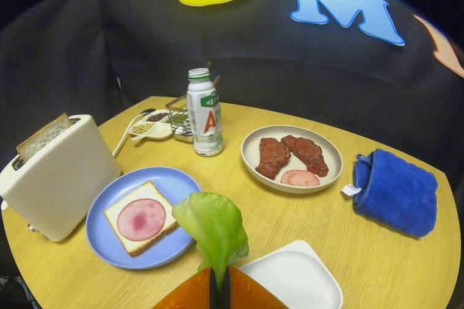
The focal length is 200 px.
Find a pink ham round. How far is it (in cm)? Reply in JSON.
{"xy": [298, 178], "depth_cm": 33.9}
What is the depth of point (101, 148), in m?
0.311
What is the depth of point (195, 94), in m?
0.314
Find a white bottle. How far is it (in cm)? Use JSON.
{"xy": [204, 107], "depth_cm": 33.7}
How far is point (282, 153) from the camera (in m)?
0.372
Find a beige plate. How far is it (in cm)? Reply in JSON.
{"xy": [277, 132], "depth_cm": 43.2}
